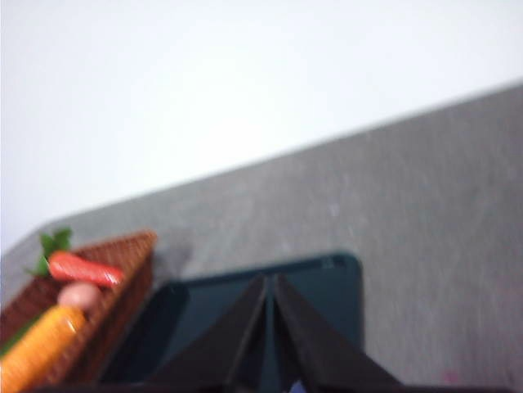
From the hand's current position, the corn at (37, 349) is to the left.
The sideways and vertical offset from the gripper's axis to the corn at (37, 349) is 0.25 m left and 0.23 m down.
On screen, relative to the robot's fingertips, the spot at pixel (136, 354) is lower.
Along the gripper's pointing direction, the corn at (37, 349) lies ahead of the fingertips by 0.21 m.
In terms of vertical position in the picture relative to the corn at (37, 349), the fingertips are further up.
